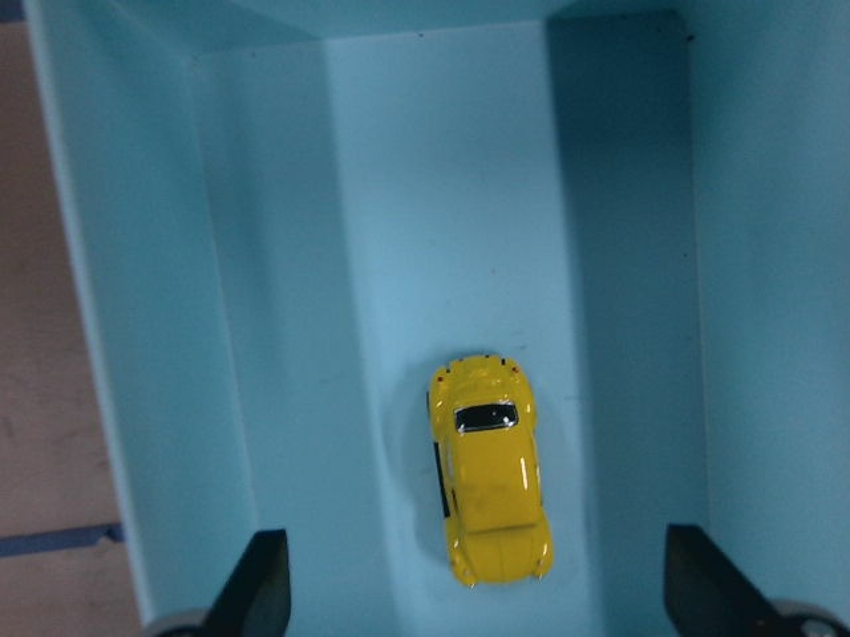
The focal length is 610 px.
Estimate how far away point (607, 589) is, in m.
0.302
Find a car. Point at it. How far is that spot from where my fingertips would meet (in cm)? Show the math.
Where the fingertips would meet: pixel (474, 544), depth ≈ 16.0 cm
Car: pixel (482, 414), depth ≈ 25.4 cm
Ahead = object depth - fingertip depth = 25.4 - 16.0 = 9.4 cm
Right of the fingertips ≈ 1.0 cm
Down from the fingertips ≈ -1.8 cm
Distance = √(ahead² + right² + down²) = √(9.4² + 1.0² + (-1.8)²) = 9.6 cm
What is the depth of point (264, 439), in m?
0.284
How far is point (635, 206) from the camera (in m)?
0.278
